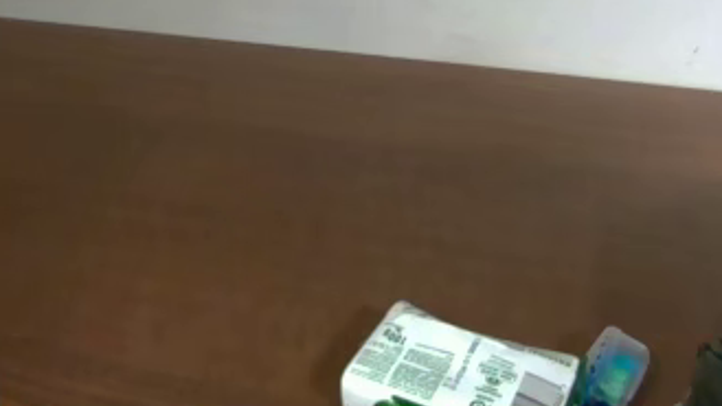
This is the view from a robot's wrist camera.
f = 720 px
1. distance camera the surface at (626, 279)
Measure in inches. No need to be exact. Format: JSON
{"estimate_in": 15}
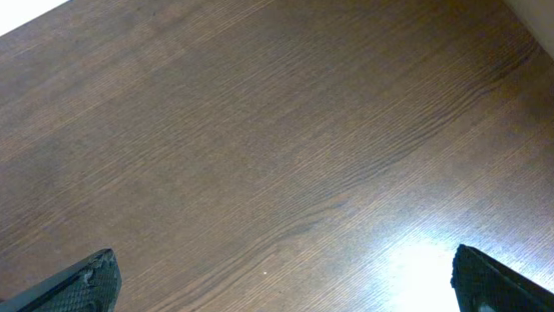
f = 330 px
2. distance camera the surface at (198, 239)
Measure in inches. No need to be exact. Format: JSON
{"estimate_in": 15}
